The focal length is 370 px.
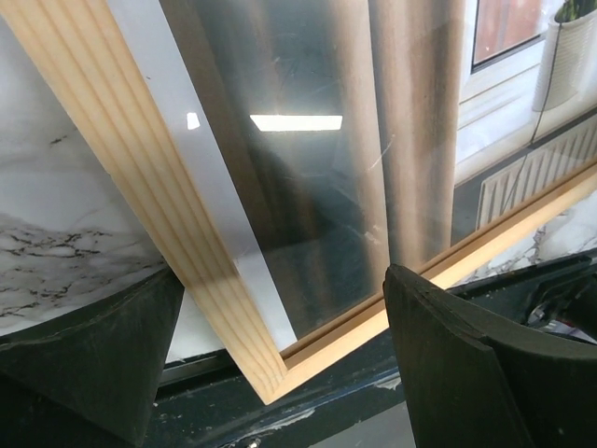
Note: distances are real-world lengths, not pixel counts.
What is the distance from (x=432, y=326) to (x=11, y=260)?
0.428ft

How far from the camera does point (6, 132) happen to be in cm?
9.8

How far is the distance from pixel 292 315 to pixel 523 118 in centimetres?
16.9

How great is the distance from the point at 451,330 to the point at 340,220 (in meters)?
0.09

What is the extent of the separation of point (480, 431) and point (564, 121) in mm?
227

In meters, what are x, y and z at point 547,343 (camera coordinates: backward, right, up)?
(-0.070, 0.048, -0.022)

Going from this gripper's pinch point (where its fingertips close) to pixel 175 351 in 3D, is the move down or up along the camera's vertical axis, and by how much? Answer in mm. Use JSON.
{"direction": "down", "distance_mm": 40}

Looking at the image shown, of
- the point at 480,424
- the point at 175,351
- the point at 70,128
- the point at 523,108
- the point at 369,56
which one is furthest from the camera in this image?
the point at 523,108

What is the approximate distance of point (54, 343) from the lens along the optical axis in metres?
0.07

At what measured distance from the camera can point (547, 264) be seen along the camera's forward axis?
363 millimetres

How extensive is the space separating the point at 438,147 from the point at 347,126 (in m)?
0.06

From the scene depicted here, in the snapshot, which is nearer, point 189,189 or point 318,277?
point 189,189

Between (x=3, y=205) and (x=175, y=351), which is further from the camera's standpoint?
(x=175, y=351)

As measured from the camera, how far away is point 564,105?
0.710ft

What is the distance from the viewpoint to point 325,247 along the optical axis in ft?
0.58

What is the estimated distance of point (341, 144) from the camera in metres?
0.15

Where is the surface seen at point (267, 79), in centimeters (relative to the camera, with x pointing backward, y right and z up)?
(-11.8, -1.1, 4.8)

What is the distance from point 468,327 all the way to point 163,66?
0.340ft

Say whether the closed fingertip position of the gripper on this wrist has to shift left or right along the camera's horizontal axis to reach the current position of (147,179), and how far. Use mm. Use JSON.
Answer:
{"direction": "left", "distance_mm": 40}

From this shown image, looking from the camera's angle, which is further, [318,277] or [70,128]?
[318,277]

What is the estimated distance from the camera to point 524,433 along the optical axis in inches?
2.45

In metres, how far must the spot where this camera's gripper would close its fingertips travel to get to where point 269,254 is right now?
0.01

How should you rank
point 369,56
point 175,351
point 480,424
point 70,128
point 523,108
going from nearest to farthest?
point 480,424, point 70,128, point 369,56, point 175,351, point 523,108

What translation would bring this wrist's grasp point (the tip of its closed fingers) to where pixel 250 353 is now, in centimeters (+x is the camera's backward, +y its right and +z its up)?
(-2.4, -1.8, -4.1)

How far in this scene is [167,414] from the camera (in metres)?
0.20

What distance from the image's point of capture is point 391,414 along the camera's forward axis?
0.36 m

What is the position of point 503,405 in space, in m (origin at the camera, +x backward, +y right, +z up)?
(-0.064, 0.036, -0.031)
